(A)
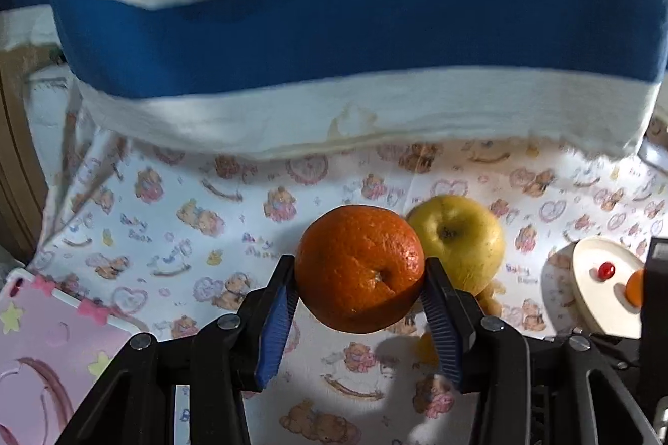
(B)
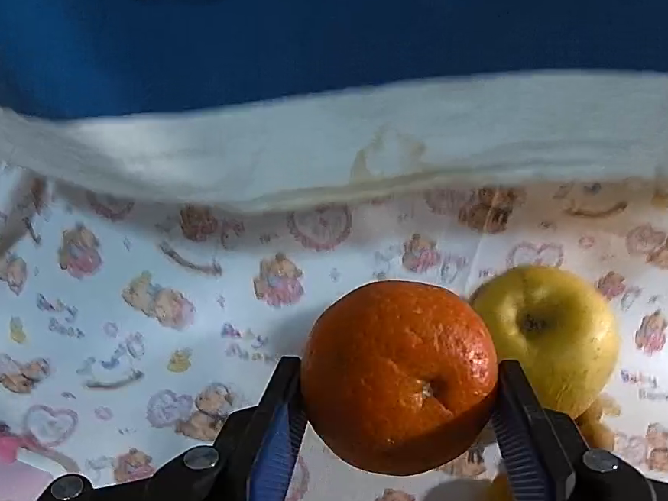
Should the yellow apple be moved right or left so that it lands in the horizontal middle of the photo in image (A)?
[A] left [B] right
[A]
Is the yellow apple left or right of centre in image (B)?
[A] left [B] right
[B]
